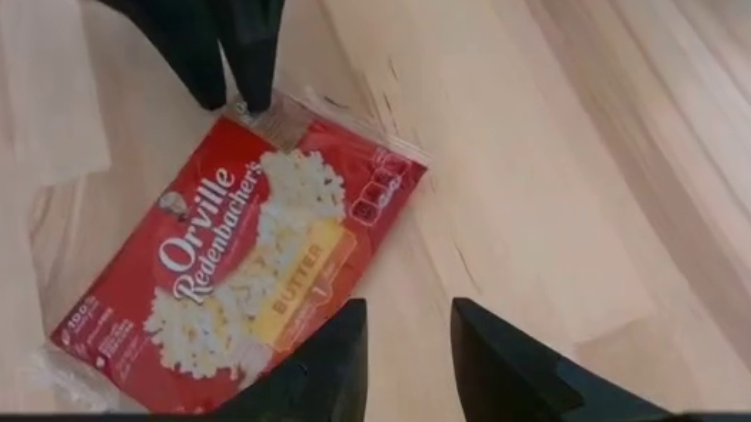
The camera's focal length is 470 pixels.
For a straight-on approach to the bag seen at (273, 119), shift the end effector 62 mm left and 26 mm up.
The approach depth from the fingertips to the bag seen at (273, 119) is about 158 mm.
